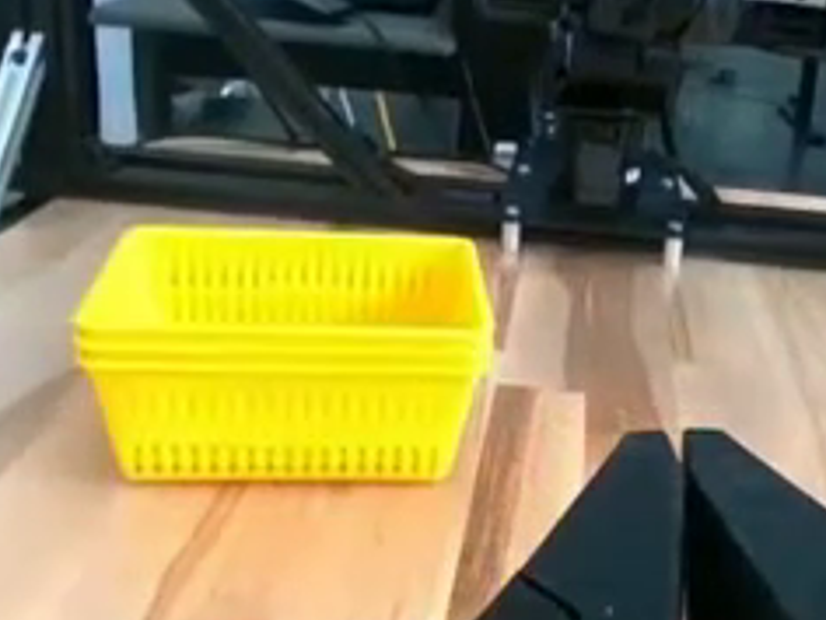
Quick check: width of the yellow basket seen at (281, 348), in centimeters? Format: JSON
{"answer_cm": 14.9}
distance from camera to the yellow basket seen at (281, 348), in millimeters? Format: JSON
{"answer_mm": 417}
